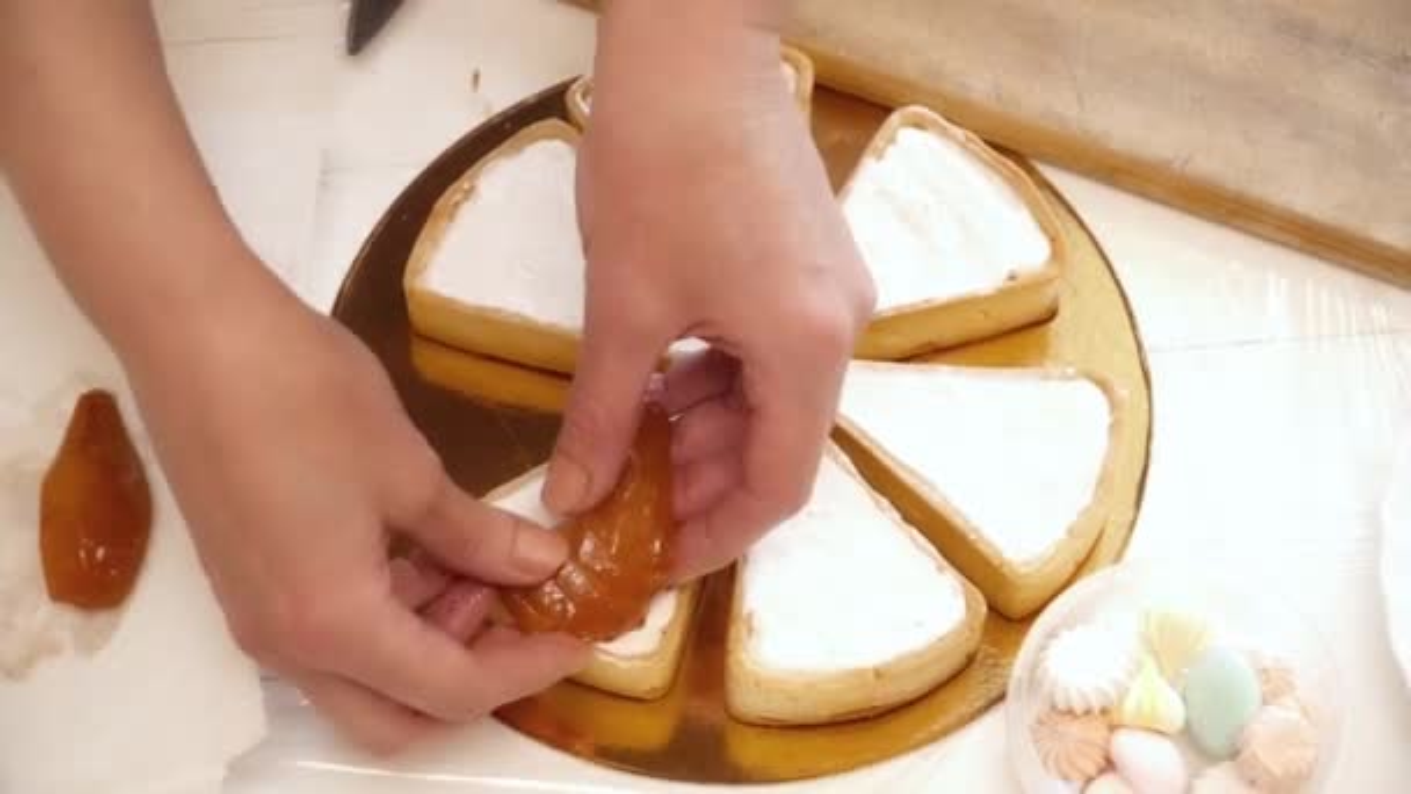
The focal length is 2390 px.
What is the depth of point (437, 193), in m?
0.873
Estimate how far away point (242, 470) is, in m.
0.662
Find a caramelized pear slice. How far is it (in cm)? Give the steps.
Position in the image: (611, 551)
Endpoints: (565, 632), (669, 423)
Size in pixels = sqrt((669 - 565)**2 + (632 - 423)**2) = 233 px
Actual size ~ 7.4 cm
Depth = focal length * actual size / size in pixels = 2390 * 7.4 / 233 = 75.9 cm
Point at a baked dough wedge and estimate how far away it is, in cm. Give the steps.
Position in the image: (989, 465)
Endpoints: (845, 379), (1101, 532)
Size in pixels = sqrt((1101 - 845)**2 + (532 - 379)**2) = 298 px
Actual size ~ 10.0 cm
Depth = focal length * actual size / size in pixels = 2390 * 10.0 / 298 = 80.2 cm
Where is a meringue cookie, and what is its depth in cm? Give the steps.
Position in the image: (1087, 667)
Endpoints: (1047, 690), (1133, 641)
Size in pixels = sqrt((1133 - 1047)**2 + (690 - 641)**2) = 99 px
Actual size ~ 3.1 cm
Depth = focal length * actual size / size in pixels = 2390 * 3.1 / 99 = 74.8 cm
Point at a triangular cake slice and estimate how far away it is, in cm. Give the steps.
Position in the image: (509, 256)
Endpoints: (493, 356), (530, 126)
Size in pixels = sqrt((530 - 493)**2 + (356 - 126)**2) = 233 px
Actual size ~ 8.2 cm
Depth = focal length * actual size / size in pixels = 2390 * 8.2 / 233 = 84.1 cm
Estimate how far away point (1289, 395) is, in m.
0.840
